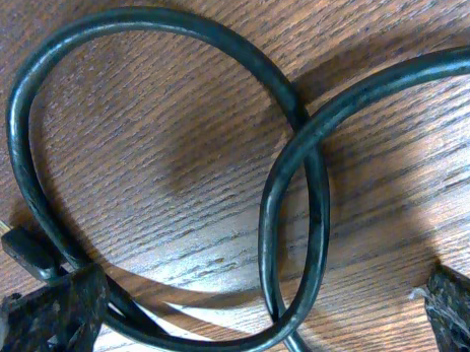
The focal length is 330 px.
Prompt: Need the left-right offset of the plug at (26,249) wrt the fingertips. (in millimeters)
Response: left: 91 mm

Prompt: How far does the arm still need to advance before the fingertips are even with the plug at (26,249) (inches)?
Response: 1.0 in

